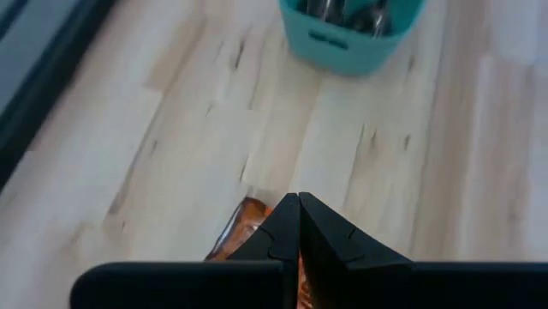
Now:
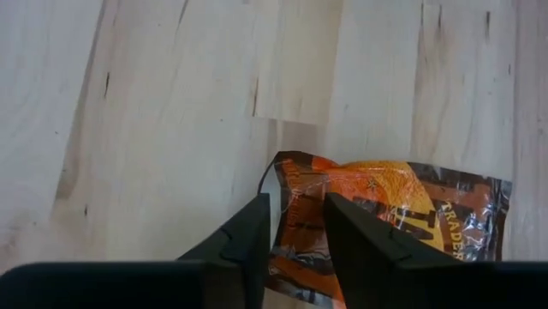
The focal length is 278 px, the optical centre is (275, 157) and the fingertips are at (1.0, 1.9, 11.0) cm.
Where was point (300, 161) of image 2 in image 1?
[258, 207]
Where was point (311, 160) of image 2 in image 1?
[265, 209]
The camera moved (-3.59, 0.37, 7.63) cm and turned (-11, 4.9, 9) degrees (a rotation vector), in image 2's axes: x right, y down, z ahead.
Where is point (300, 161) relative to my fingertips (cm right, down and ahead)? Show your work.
In image 1: (258, 207)
Lens distortion: small
With the camera's turn undone = (258, 207) rotated by (11, -4.9, -9) degrees = (238, 157)
Parallax in x = 238 - 300 = -62 px
Pixels from centre = 238 - 275 = -37 px
Depth = (focal length × move right - pixels from centre × move ahead) / parallax = (278 × (-3.59) - (-37) × 7.63) / (-62) = (-998.02 - (-282.31)) / (-62) = -715.71 / (-62) = 11.5 cm
Right of the camera = (x - centre x) × depth / focal length = (300 - 275) × 11.5 / 278 = 1.0 cm
Down from the camera = (y - centre y) × depth / focal length = (161 - 157) × 11.5 / 278 = 0.2 cm
Offset = (right, down, depth) - fingertips = (1.0, 0.2, 11.5) - (1.0, 1.9, 11.0) = (0.0, -1.7, 0.5) cm
If I closed now, would that point be between the fingertips? maybe
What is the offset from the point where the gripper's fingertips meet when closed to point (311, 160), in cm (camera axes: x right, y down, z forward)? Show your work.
In image 1: (265, 209)
Lens distortion: small
With the camera's turn undone = (265, 209) rotated by (11, -4.9, -9) degrees = (246, 158)
Parallax in x = 246 - 311 = -65 px
Pixels from centre = 246 - 275 = -29 px
Depth = (focal length × move right - pixels from centre × move ahead) / parallax = (278 × (-3.59) - (-29) × 7.63) / (-65) = (-998.02 - (-221.27)) / (-65) = -776.75 / (-65) = 11.9 cm
Right of the camera = (x - centre x) × depth / focal length = (311 - 275) × 11.9 / 278 = 1.5 cm
Down from the camera = (y - centre y) × depth / focal length = (160 - 157) × 11.9 / 278 = 0.1 cm
Offset = (right, down, depth) - fingertips = (1.5, 0.1, 11.9) - (1.0, 1.9, 11.0) = (0.5, -1.8, 0.9) cm
If I closed now, would that point be between the fingertips? no
